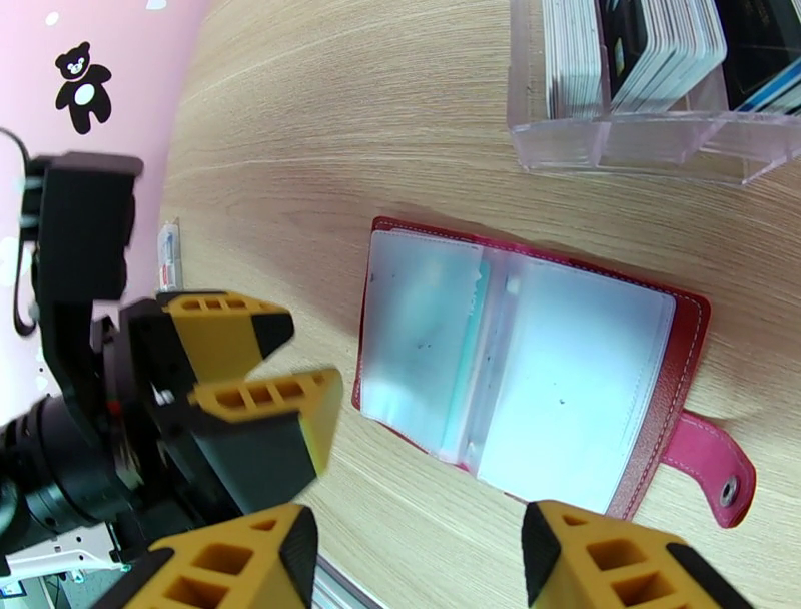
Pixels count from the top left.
Is my end effector aligned on the card holder @ x=519, y=363 inside 0.82 inches?

no

For this image, determine the depth of the card holder @ x=519, y=363. Answer in inches. Digits only.

6.3

What is the up/down distance the TCP must travel in the tool frame to align with the black VIP card @ x=624, y=20? Answer in inches.

4.6 up

How far to go forward till I'm level with the black VIP card @ x=624, y=20? Answer in inches. Digits only.

1.6

What side-to-side motion aligns the claw with the black VIP card @ x=624, y=20? Answer in inches.

2.0 to the right

